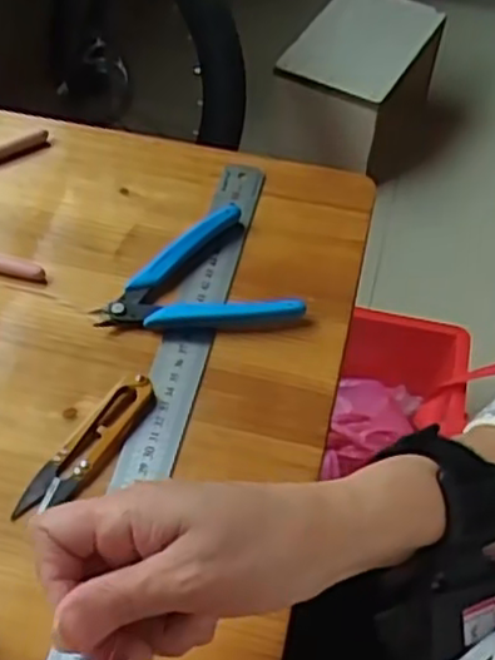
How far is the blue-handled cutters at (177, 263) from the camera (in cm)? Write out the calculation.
Edge pixels: (96, 313), (306, 313)
Physical size ≈ 12.5 cm
Size in the image = 306 - 96 = 210 px
Focal length ≈ 830 px
Distance = focal length * physical size / size in the image = 830 * 12.5 / 210 = 49.4 cm
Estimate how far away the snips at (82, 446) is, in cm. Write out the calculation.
Edge pixels: (146, 376), (14, 520)
Physical size ≈ 10.4 cm
Size in the image = sqrt((146 - 14)^2 + (520 - 376)^2) = 195 px
Distance = focal length * physical size / size in the image = 830 * 10.4 / 195 = 44.3 cm
